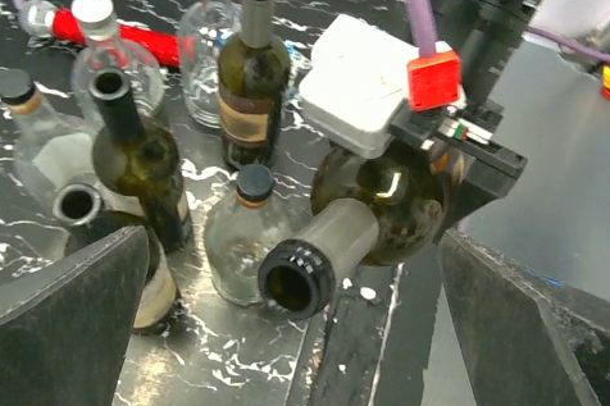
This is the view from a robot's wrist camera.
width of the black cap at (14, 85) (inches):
1
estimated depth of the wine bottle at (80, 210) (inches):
12
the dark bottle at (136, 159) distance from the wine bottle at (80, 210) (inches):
4
